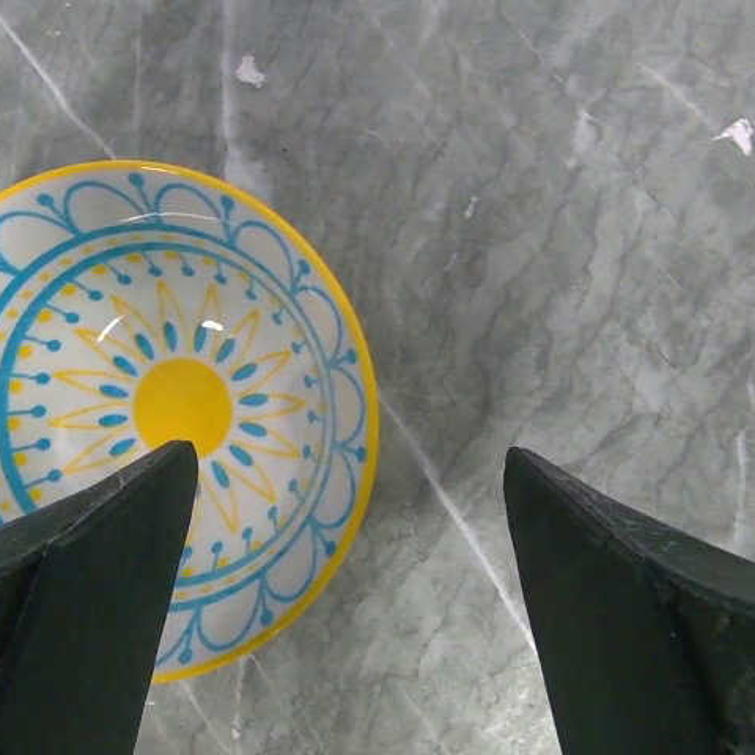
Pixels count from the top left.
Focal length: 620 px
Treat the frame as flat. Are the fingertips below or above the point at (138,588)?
Above
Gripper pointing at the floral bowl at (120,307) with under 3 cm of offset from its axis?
No
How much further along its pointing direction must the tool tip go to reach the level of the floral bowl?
~4.9 cm
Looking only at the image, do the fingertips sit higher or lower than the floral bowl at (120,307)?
Lower
